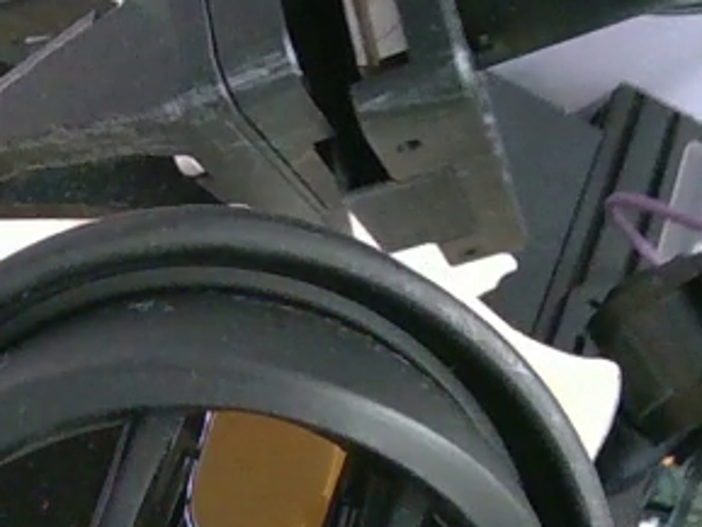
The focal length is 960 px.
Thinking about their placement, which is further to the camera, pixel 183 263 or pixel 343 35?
pixel 343 35

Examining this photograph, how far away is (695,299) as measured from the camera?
1.433 feet

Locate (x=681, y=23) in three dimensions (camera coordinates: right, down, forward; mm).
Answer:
(219, -161, 696)

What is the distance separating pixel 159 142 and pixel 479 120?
43 millimetres

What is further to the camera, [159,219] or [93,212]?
[93,212]

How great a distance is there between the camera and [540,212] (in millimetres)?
647

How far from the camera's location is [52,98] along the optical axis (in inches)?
5.31

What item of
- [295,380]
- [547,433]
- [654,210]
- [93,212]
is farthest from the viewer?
[654,210]

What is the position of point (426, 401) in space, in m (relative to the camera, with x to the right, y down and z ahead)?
(0.006, 0.012, 0.086)

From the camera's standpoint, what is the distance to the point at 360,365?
3.38 inches

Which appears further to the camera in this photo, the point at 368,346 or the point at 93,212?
the point at 93,212

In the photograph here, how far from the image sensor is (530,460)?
0.330 ft

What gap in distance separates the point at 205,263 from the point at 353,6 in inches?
1.71

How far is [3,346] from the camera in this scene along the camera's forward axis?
91mm

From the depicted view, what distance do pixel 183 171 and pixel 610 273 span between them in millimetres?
506

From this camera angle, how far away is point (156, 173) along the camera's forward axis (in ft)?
0.55

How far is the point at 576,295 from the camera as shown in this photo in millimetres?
610

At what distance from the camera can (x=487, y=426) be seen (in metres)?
0.10

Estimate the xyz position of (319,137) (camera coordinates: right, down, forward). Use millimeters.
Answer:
(-5, -17, 130)

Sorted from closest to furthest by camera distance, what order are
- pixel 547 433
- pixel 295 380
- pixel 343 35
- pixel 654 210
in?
pixel 295 380
pixel 547 433
pixel 343 35
pixel 654 210
